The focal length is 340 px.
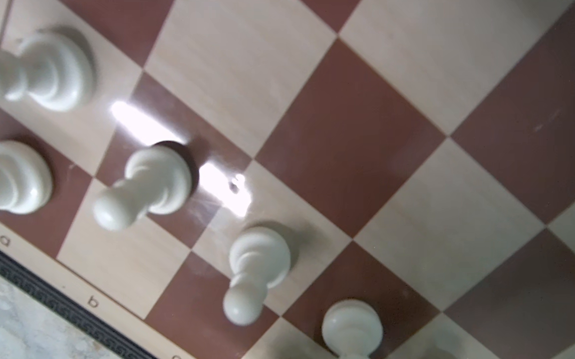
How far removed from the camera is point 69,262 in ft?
0.319

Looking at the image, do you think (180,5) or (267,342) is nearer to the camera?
(180,5)

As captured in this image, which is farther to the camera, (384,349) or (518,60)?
(384,349)

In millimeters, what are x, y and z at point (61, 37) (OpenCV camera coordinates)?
(-49, -28, 75)

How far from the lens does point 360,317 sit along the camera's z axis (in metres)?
0.084

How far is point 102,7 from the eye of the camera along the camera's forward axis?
7.6 cm

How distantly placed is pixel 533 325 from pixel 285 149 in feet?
0.250

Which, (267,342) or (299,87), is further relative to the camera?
(267,342)

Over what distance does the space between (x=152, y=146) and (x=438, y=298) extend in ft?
0.265

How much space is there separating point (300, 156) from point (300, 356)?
5.7 centimetres

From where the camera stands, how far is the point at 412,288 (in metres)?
0.086

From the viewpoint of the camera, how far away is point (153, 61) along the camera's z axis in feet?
0.255

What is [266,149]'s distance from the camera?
80 mm

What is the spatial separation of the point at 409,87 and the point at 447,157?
17 mm

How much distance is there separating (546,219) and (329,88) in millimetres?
56

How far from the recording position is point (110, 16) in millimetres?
76

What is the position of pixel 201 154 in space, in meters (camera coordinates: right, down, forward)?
(-0.021, -0.005, 0.082)

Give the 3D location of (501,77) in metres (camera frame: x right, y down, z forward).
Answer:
(0.043, -0.019, 0.071)

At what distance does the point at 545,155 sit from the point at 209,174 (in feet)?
0.244

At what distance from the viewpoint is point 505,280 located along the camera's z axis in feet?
0.270

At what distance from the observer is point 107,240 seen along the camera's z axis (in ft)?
0.306
